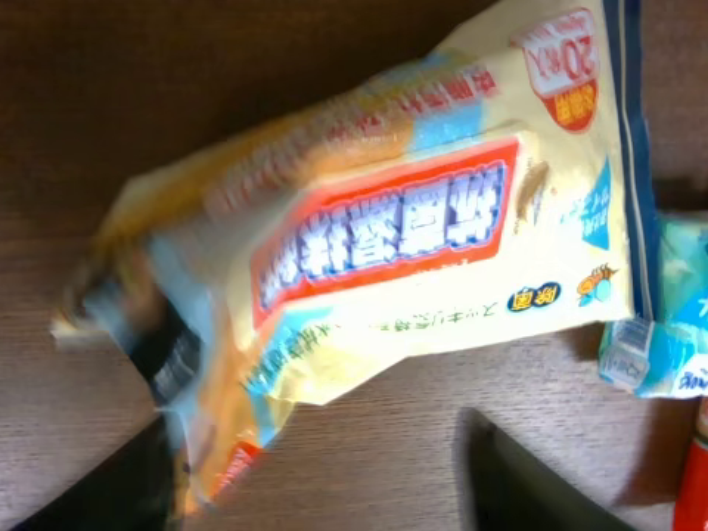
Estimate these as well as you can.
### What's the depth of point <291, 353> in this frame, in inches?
About 6.1 in

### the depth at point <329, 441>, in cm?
About 21.2 cm

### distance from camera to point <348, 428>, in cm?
About 21.2 cm

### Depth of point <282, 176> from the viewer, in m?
About 0.108 m

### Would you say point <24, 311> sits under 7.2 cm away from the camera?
No

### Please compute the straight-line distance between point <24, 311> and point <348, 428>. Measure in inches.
About 5.5 in

